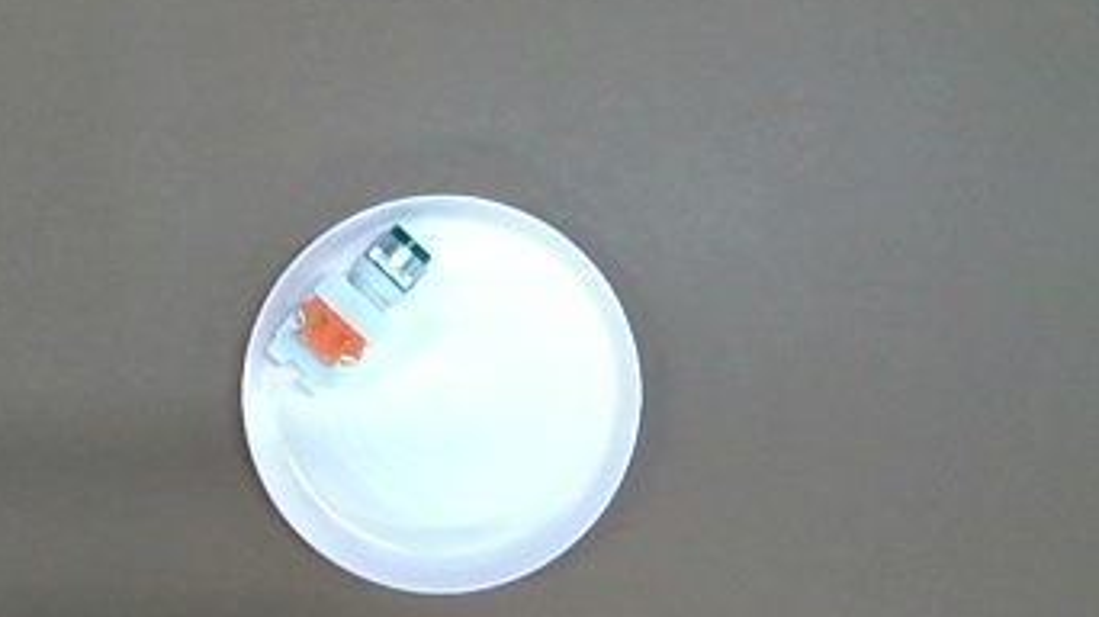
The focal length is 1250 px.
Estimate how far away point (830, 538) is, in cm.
60.7
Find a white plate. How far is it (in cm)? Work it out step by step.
Pixel: (477, 441)
Endpoints: (301, 254), (580, 534)
Apparent size = sqrt((580 - 301)^2 + (534 - 254)^2) = 395 px
Physical size ≈ 18.4 cm
Depth = focal length * physical size / apparent size = 1250 * 18.4 / 395 = 58.2 cm
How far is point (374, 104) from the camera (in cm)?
57.8
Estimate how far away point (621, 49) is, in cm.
57.8
